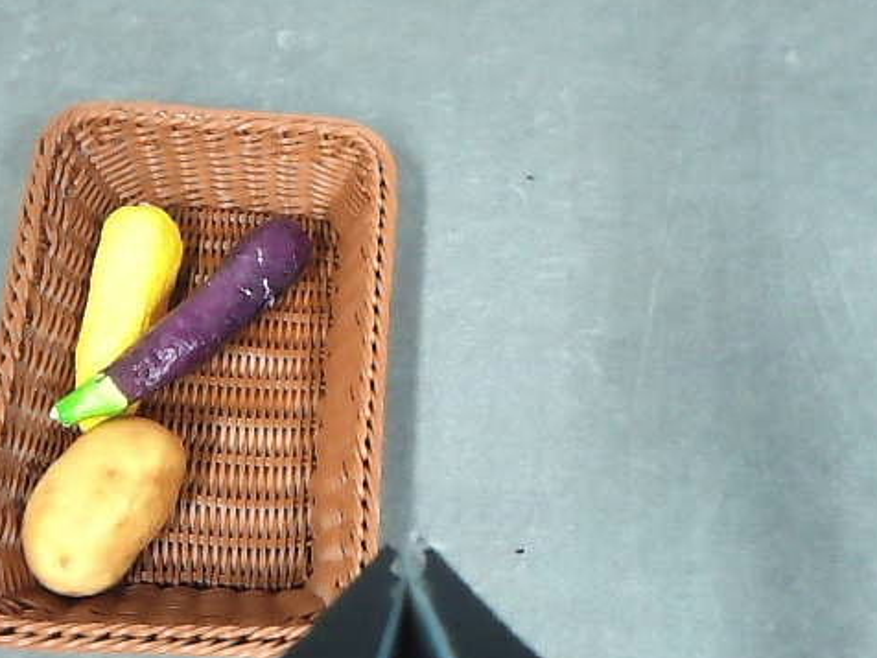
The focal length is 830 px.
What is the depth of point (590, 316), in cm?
52.4
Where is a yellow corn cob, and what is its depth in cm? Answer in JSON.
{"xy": [137, 258], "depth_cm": 44.3}
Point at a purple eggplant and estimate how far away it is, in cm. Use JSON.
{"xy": [273, 253], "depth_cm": 45.2}
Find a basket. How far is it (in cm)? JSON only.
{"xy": [280, 423], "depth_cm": 47.1}
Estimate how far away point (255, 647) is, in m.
0.38
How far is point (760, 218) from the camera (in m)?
0.56
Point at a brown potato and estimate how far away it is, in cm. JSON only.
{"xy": [104, 498], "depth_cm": 39.1}
